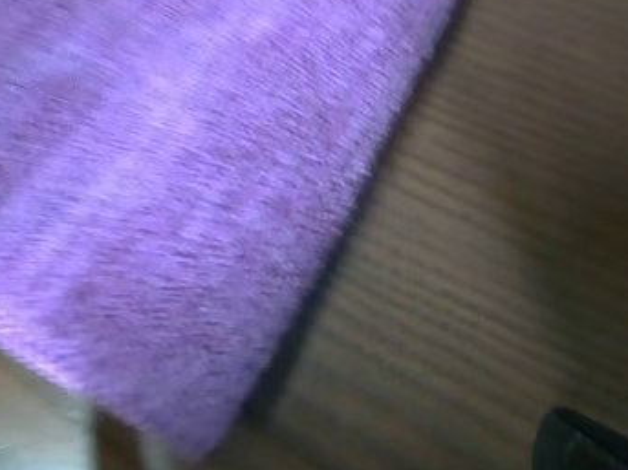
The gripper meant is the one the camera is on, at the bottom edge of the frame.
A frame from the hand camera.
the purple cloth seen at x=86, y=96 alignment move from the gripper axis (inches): left by 1.4 and up by 1.7
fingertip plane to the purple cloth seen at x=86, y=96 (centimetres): 7.2
